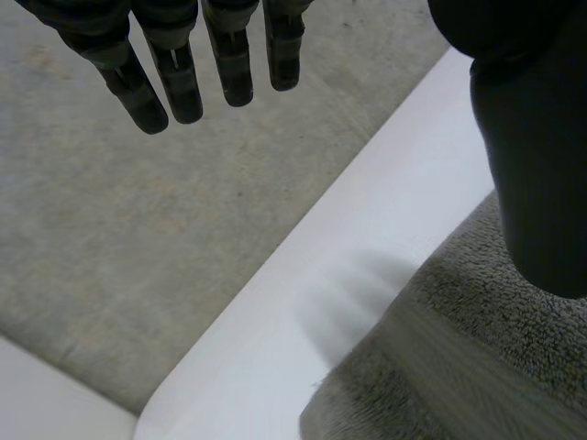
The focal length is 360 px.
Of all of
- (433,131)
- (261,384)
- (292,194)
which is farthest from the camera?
(292,194)

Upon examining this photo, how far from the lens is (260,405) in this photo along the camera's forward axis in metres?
0.315

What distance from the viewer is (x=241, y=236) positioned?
552mm

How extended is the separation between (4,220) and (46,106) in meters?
0.159

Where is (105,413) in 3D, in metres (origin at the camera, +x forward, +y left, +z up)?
(0.489, 0.258, -0.262)

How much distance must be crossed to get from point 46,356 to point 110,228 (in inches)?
7.88

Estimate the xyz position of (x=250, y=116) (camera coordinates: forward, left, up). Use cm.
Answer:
(53.5, 6.5, 15.8)

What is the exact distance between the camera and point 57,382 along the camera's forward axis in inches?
18.75

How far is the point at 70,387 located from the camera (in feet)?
1.594

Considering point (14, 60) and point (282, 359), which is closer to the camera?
point (282, 359)

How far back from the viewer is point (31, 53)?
0.456 m

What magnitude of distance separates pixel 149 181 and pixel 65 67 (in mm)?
179

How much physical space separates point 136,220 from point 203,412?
10.77 inches

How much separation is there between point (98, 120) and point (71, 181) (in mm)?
90

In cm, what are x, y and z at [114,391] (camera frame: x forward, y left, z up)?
(52.8, 26.7, -25.0)

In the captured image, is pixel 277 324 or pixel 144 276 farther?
pixel 144 276

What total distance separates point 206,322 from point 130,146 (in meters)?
0.280

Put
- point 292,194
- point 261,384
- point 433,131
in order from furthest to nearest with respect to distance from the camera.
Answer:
point 292,194
point 433,131
point 261,384

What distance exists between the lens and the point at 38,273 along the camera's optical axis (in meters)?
0.486

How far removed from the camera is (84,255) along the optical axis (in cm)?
49.8

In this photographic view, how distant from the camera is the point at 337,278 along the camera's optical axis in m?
0.372

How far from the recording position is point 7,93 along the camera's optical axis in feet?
1.491

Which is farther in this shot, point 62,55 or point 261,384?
point 62,55
